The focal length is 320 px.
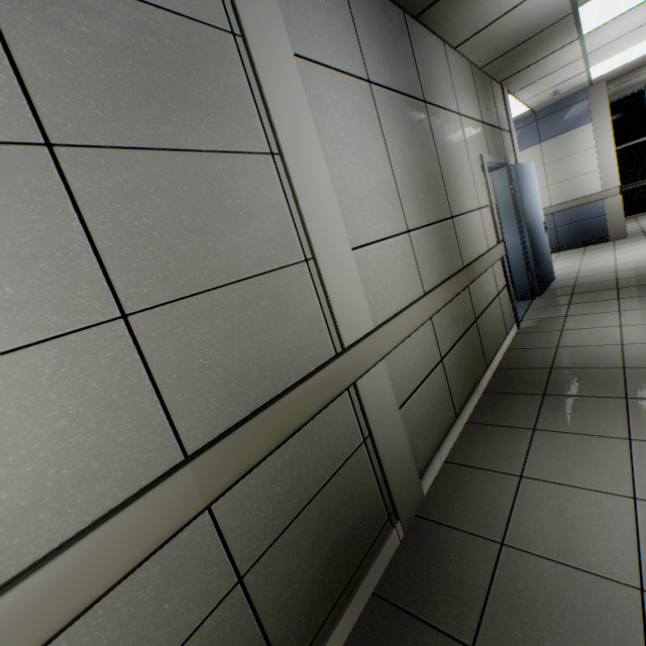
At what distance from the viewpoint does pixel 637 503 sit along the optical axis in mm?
1597

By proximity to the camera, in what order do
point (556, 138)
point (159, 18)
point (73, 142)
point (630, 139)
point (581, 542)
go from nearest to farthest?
1. point (73, 142)
2. point (159, 18)
3. point (581, 542)
4. point (556, 138)
5. point (630, 139)

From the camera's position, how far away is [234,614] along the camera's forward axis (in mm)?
1097

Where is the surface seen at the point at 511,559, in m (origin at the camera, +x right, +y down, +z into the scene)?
(0.89, 1.12, 1.53)

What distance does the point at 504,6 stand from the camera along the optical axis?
301 centimetres

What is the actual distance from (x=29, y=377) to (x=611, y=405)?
3197mm

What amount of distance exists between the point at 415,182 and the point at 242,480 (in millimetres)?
2337

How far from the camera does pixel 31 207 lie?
824 mm

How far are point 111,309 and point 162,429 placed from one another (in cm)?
39

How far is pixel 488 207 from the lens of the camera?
3.85m

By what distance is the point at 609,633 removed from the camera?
1182mm

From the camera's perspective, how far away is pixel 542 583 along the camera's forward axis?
1.40 meters

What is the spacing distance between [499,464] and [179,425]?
202cm

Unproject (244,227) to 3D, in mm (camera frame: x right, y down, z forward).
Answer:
(-313, -381, 1291)

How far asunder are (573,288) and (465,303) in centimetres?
331

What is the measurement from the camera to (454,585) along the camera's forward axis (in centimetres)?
150

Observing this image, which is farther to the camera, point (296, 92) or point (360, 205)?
point (360, 205)

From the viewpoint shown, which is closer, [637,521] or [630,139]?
[637,521]

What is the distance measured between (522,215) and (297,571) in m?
5.38

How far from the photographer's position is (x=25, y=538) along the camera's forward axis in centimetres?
75

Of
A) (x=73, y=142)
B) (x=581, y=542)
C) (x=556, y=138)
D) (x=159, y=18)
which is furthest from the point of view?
(x=556, y=138)

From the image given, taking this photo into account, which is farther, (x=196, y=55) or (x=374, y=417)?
(x=374, y=417)

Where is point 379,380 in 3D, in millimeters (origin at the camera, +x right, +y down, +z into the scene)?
(314, 320, 1810)
